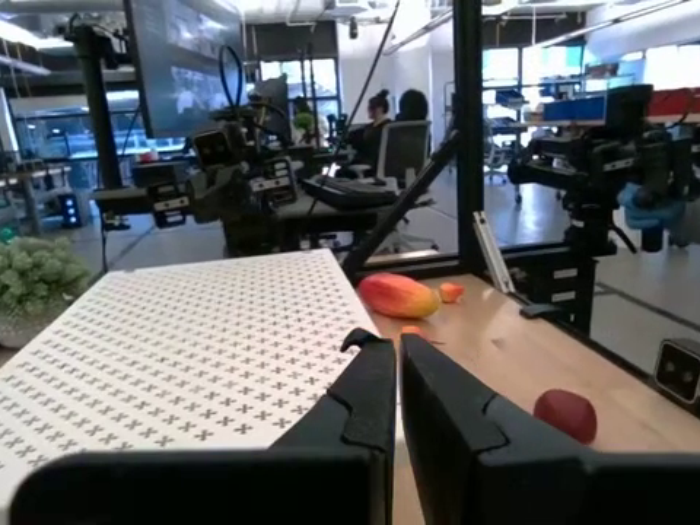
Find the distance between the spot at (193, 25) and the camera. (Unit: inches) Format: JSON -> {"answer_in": 50.8}
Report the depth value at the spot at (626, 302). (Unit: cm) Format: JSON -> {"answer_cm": 289.6}
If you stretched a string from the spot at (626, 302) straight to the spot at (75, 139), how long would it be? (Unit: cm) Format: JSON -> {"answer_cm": 560.2}
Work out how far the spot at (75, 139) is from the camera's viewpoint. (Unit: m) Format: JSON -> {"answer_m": 5.279}
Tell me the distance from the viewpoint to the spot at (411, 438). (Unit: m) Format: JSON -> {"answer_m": 0.088}
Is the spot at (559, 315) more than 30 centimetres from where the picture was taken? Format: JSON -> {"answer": true}
